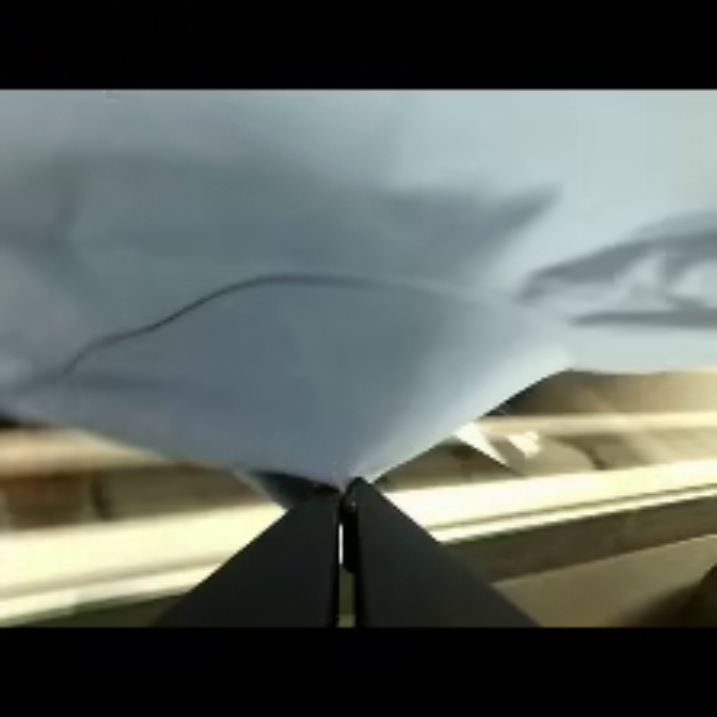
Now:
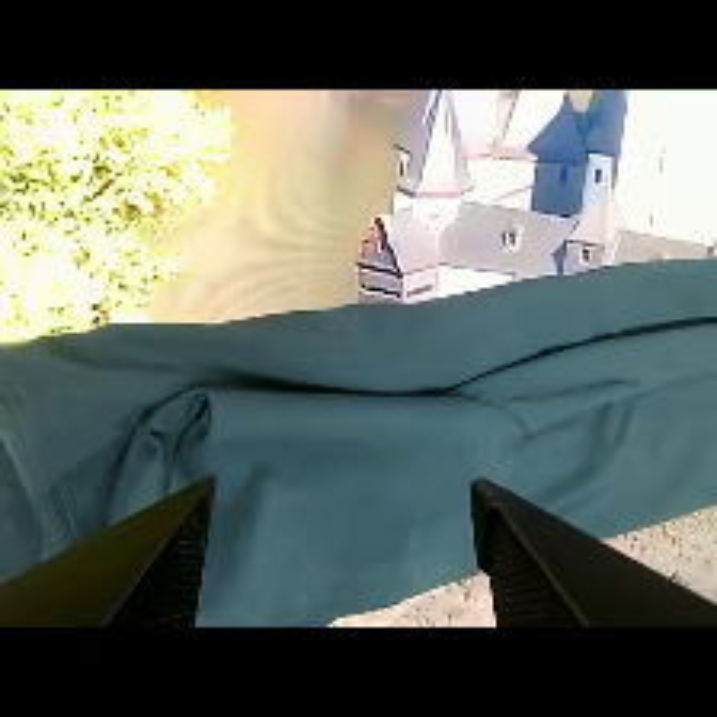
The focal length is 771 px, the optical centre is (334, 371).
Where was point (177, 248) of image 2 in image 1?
out of view
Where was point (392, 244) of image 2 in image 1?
out of view
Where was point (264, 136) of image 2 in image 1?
out of view
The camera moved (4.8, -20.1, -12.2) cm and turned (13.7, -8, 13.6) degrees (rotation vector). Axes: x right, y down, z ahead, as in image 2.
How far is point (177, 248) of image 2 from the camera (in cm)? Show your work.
Match in image 1: out of view, so can't triangulate
Depth: about 30.5 cm
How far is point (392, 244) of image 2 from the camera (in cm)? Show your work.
Match in image 1: out of view, so can't triangulate
Depth: about 35.1 cm
